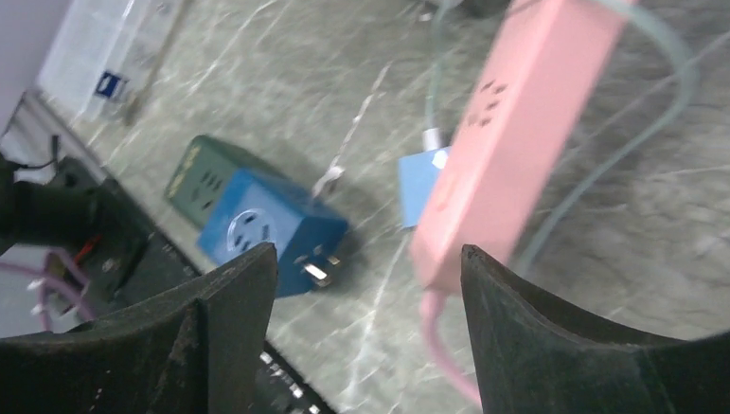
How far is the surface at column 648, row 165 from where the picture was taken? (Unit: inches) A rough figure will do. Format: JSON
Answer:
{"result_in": 8}
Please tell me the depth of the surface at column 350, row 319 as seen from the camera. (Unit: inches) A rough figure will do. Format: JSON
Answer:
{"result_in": 11}
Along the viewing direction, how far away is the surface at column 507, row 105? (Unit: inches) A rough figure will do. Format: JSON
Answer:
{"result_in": 5}
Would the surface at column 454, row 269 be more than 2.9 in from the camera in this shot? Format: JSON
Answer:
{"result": true}
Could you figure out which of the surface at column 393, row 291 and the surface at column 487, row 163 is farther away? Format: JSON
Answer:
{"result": "surface at column 393, row 291"}
